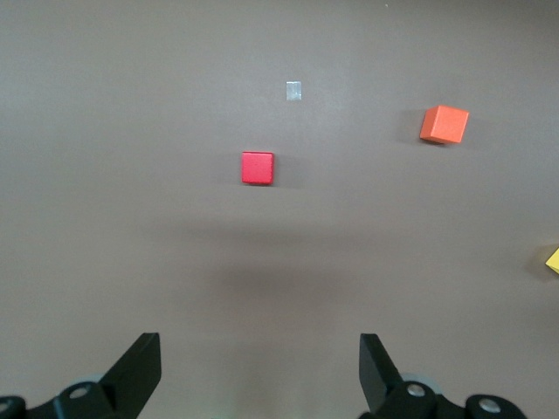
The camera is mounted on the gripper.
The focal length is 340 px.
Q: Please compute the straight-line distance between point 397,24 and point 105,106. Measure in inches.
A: 19.5 inches
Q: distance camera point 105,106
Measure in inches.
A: 22.2 inches
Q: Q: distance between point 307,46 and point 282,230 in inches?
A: 12.1 inches
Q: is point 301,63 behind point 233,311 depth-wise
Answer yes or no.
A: No
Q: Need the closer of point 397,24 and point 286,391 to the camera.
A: Point 397,24
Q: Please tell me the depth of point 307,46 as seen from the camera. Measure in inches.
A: 21.3 inches
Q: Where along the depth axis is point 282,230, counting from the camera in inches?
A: 23.8 inches
